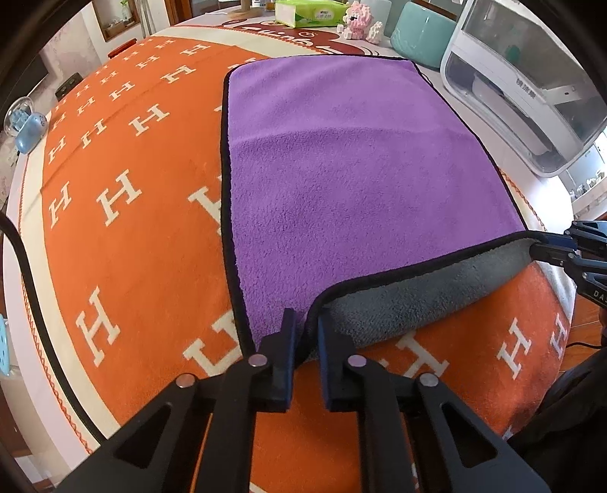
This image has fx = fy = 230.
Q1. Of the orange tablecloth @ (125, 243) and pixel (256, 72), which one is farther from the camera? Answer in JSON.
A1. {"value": "pixel (256, 72)"}

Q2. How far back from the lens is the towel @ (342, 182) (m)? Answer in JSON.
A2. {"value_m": 0.162}

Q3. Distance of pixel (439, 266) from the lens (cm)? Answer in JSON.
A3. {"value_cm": 13.2}

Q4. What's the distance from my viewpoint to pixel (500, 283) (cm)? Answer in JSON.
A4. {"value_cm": 13.9}

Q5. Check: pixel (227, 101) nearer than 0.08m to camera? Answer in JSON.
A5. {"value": false}

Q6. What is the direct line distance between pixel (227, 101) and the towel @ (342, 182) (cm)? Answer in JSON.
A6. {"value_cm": 15.2}

